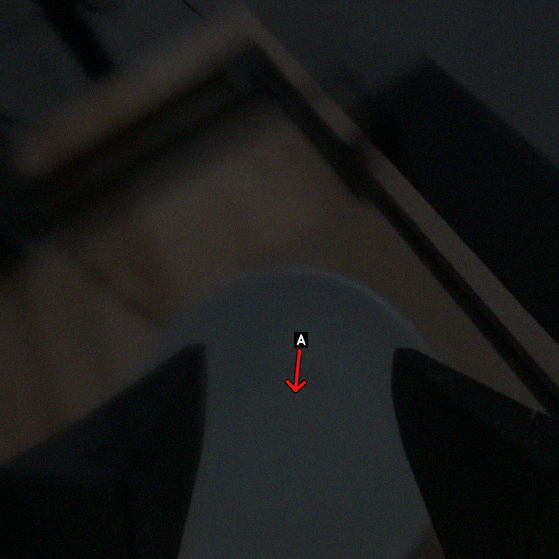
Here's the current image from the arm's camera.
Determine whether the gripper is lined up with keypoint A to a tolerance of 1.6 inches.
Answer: nope
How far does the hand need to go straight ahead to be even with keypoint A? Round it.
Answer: 5 inches
